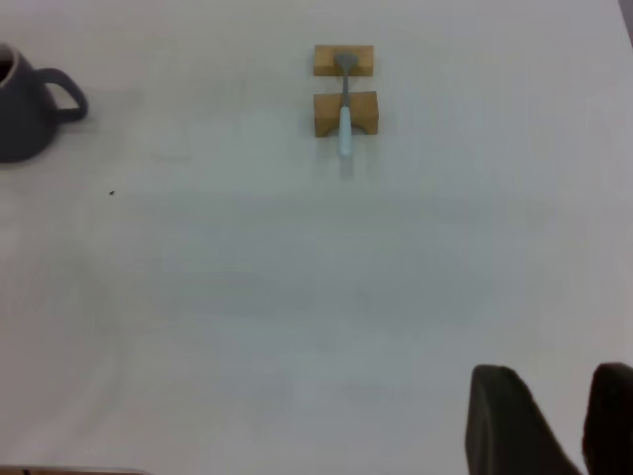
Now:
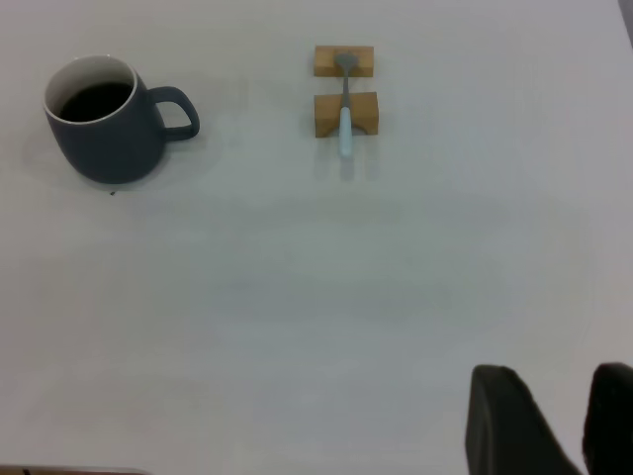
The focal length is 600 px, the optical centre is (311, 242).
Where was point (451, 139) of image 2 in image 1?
[451, 138]
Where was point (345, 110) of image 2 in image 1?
[345, 109]
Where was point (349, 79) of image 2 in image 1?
[349, 78]
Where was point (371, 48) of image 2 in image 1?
[371, 48]
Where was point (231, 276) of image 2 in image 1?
[231, 276]
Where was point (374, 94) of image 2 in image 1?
[374, 93]
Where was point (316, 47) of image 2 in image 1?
[316, 47]
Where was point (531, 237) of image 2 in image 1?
[531, 237]
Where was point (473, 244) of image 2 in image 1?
[473, 244]
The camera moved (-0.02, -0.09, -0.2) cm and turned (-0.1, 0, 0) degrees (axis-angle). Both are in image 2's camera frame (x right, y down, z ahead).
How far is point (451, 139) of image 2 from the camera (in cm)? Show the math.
Same point in image 1: (451, 138)
Lens distortion: small
Corrected for the turn = (451, 138) rotated by (0.1, 0, 0) degrees = (451, 137)
Shift in y = 137 - 139 = -2 px, too small to triangulate
Estimated depth ~ 58.5 cm
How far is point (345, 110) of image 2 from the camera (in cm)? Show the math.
Same point in image 1: (345, 109)
Lens distortion: small
Corrected for the turn = (345, 109) rotated by (0.1, 0, 0) degrees = (345, 108)
Shift in y = 108 - 110 = -2 px, too small to triangulate
Estimated depth ~ 55.7 cm
